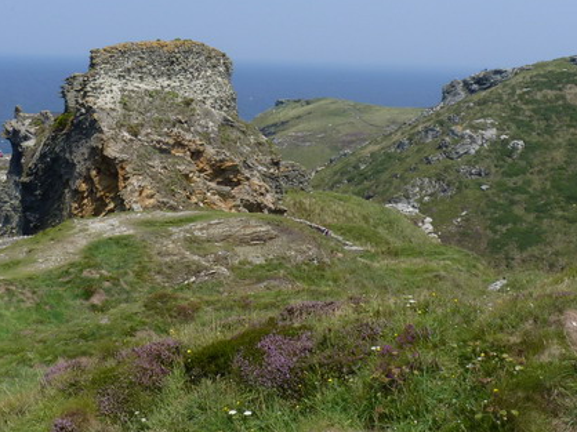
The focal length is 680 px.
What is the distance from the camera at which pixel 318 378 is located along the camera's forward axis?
1218 cm

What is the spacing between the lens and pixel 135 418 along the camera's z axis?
1253 cm

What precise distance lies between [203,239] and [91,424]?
2323 cm

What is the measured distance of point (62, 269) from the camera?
31021 mm

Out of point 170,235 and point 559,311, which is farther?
point 170,235

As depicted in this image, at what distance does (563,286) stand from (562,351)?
10.5m

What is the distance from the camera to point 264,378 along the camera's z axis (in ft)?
40.8

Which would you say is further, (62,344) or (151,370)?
(62,344)

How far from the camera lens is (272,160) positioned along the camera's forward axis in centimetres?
5167

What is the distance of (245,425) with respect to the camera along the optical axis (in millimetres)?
11537

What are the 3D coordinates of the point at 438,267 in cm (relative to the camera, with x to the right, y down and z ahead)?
(724, 242, 3575)

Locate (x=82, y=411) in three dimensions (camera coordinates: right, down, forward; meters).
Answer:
(-3.77, 3.54, 12.52)

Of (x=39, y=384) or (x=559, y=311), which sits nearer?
(x=559, y=311)

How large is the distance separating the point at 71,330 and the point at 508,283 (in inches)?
692

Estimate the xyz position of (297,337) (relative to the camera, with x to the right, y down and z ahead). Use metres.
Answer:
(0.11, 2.24, 13.27)

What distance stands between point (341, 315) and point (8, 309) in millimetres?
18266

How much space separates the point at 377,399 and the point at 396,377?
1.51ft

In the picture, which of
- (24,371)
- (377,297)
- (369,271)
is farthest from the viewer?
(369,271)

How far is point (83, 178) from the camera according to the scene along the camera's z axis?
4247 centimetres

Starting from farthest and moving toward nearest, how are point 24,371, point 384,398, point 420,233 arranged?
point 420,233, point 24,371, point 384,398

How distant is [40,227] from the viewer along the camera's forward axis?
4808 cm

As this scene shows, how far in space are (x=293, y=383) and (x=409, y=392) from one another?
6.66 ft

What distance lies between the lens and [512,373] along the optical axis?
1110 centimetres
